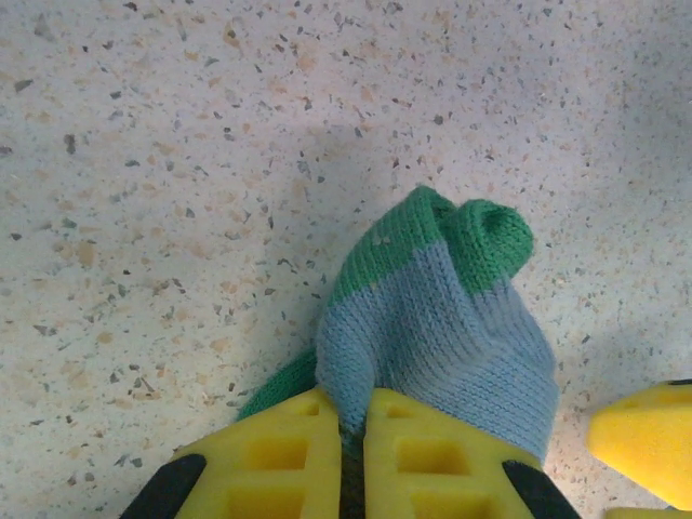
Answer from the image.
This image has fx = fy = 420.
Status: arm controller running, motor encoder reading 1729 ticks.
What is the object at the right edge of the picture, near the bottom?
It is a smooth yellow object with a rounded end, only partly in view.
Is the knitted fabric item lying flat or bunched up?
It is bunched up and folded over.
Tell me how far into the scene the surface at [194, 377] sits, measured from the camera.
approximately 10.6 cm
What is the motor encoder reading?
1729 ticks
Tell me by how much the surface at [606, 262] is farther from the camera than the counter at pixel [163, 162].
approximately 7.7 cm
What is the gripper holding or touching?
The gripper is pinching a blue and green knitted sock.
